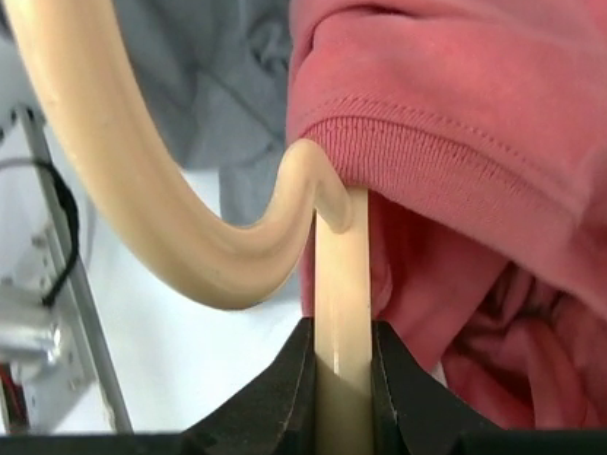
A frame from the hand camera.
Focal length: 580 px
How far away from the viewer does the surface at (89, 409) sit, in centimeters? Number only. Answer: 46.7
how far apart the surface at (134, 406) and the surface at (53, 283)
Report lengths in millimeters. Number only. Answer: 164
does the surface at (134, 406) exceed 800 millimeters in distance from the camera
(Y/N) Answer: N.
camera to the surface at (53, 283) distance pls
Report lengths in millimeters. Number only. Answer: 540
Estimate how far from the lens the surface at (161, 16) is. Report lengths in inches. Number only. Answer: 16.4
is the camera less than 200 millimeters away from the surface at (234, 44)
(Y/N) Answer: N.
